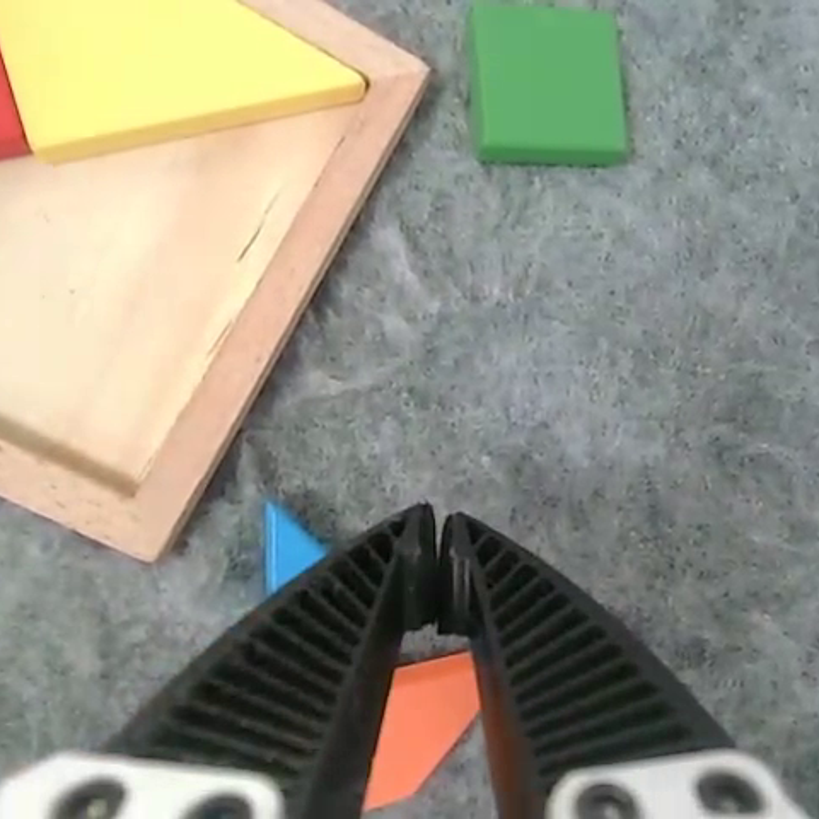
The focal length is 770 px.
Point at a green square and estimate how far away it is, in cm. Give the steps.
Position in the image: (546, 82)
Edges: (468, 83), (623, 83)
Size in pixels = 623 − 468 = 155 px
Physical size ≈ 3.7 cm
Depth = focal length × physical size / size in pixels = 770 × 3.7 / 155 = 18.4 cm
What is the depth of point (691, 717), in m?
0.083
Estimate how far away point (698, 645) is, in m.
0.180
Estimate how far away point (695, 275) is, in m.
0.191
